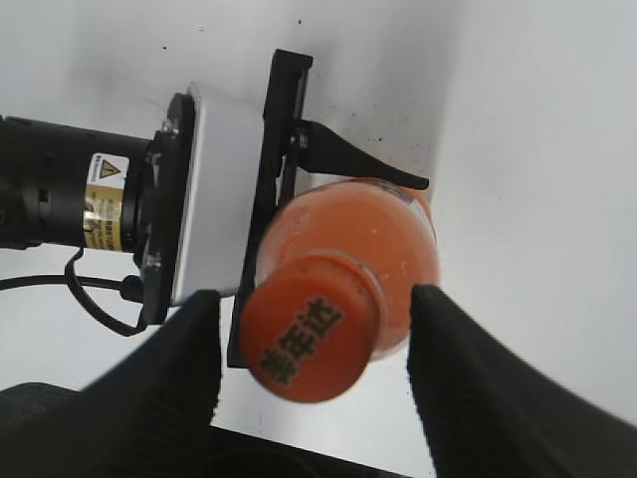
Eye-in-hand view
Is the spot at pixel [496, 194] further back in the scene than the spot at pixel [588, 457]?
yes
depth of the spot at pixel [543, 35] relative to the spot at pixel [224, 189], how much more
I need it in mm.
154
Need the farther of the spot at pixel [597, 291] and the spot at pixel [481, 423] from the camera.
spot at pixel [597, 291]
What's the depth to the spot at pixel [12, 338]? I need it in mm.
385
